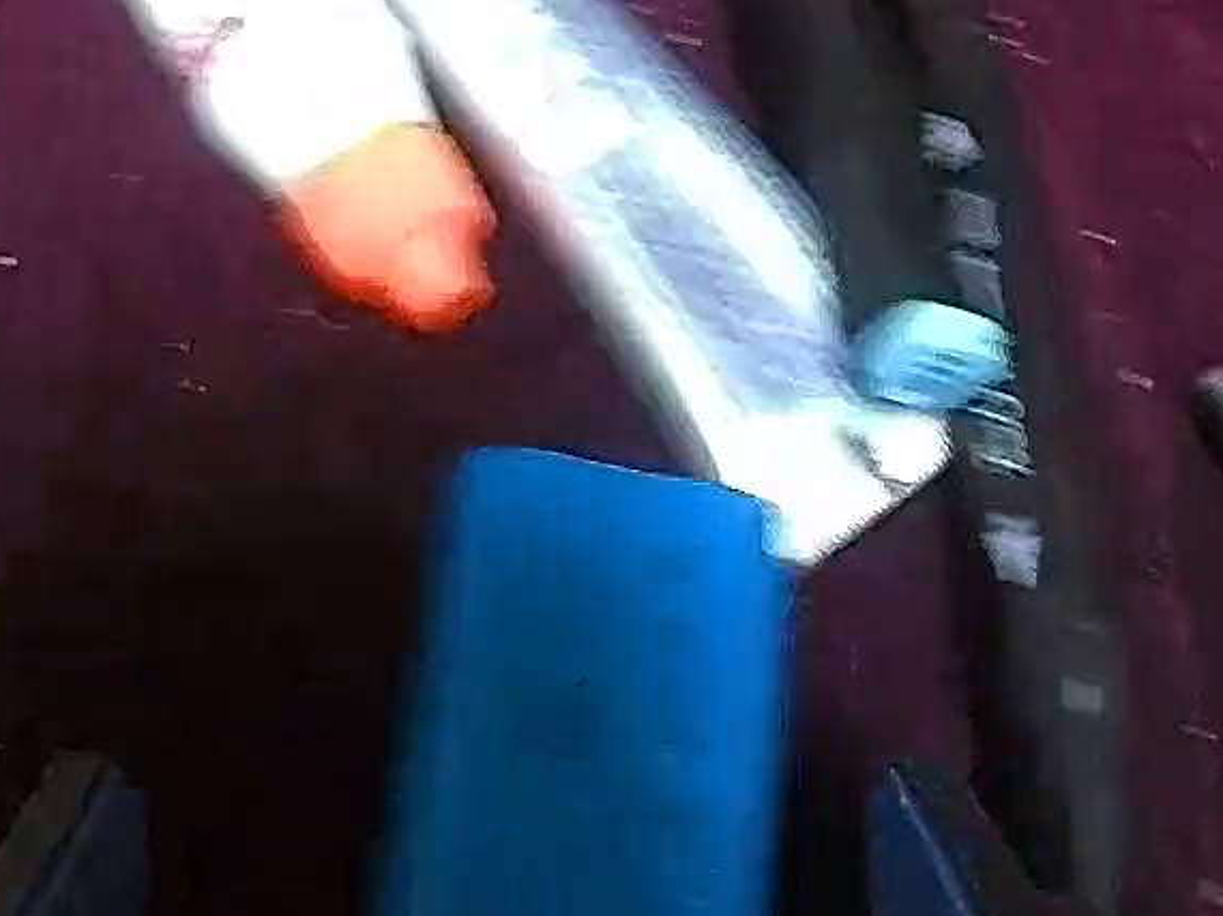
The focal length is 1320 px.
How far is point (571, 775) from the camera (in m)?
0.116
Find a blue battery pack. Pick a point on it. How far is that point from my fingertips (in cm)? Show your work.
Where the fingertips would meet: pixel (506, 760), depth ≈ 13.1 cm
Blue battery pack: pixel (586, 805), depth ≈ 11.5 cm
Forward = object depth - fingertip depth = 11.5 - 13.1 = -1.6 cm
Right of the fingertips ≈ 0.7 cm
Down from the fingertips ≈ 0.0 cm
Total distance = sqrt(forward^2 + right^2 + down^2) = sqrt((-1.6)^2 + 0.7^2 + 0.0^2) = 1.7 cm
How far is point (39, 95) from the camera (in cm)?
17.5
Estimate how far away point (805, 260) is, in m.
0.152
